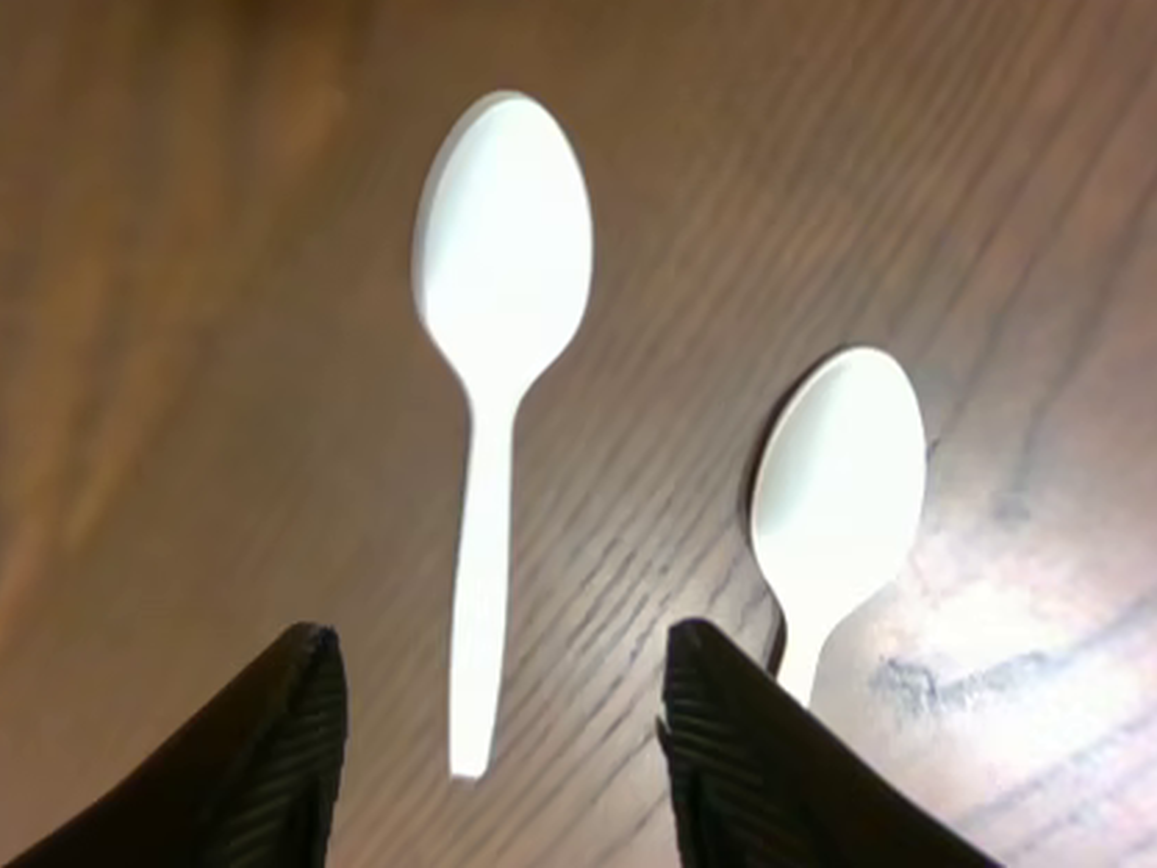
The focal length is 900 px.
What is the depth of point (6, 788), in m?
0.253
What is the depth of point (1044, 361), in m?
0.192
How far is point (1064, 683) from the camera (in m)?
0.211
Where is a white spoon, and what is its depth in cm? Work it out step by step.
Pixel: (506, 239)
Edge pixels: (503, 92), (503, 641)
Span in the image = 641 − 92 = 549 px
Physical span ≈ 13.0 cm
Distance from the camera = focal length × physical span / span in the image = 900 × 13.0 / 549 = 21.3 cm
